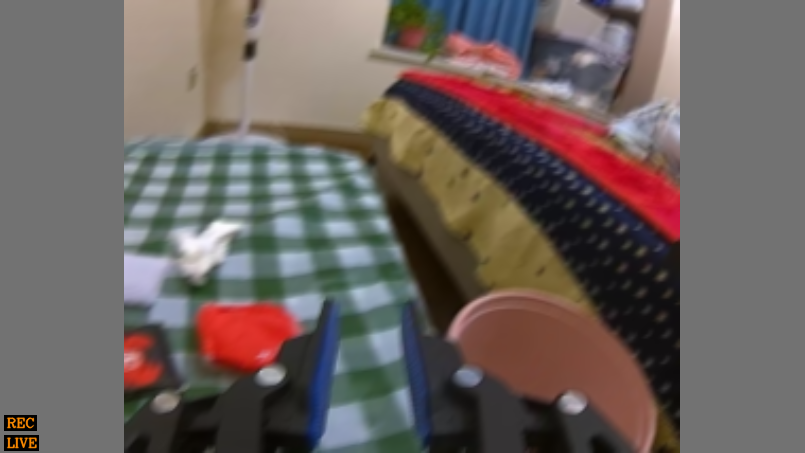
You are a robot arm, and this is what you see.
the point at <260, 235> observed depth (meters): 0.335
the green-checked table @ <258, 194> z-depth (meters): 0.423
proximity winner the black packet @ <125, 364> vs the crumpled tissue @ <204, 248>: black packet
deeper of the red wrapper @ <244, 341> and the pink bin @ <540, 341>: pink bin
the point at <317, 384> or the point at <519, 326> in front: point at <317, 384>
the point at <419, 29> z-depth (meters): 1.622
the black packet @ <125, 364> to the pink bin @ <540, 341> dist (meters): 0.430
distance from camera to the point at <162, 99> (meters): 0.747
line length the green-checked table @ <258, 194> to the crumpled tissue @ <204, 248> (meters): 0.171
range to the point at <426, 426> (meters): 0.066
